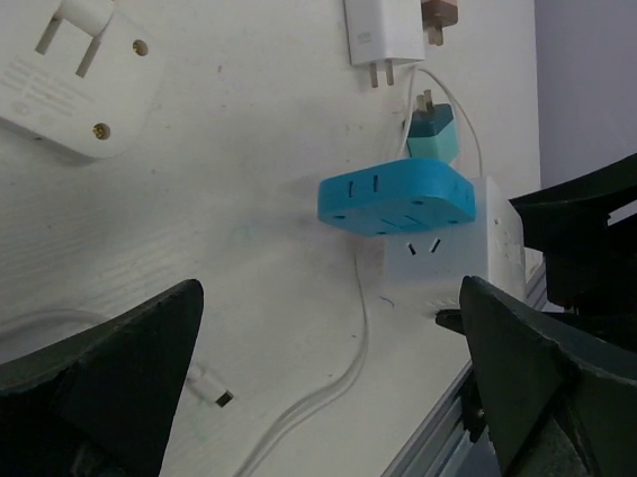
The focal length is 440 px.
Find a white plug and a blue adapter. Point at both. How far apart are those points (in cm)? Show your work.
White plug: at (428, 263), depth: about 21.9 cm
Blue adapter: at (410, 195), depth: about 17.4 cm
Offset in the image plane: about 3.6 cm
Depth offset = 21.9 - 17.4 = 4.5 cm
Distance = sqrt(offset in the image plane^2 + depth offset^2) = sqrt(3.6^2 + 4.5^2) = 5.8 cm
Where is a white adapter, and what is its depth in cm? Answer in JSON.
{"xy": [74, 69], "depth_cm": 14.8}
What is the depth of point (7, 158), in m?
0.146
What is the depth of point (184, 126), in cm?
19.7
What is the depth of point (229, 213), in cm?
21.8
